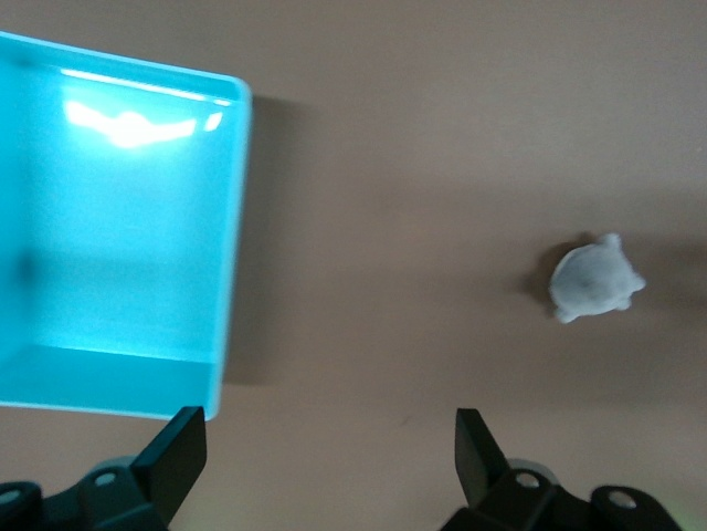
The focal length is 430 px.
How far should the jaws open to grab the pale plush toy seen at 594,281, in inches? about 3.6 inches
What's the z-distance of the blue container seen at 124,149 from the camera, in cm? about 43.8 centimetres
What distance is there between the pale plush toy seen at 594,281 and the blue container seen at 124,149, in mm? about 526 millimetres
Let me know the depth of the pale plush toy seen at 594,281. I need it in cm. about 47.7 centimetres
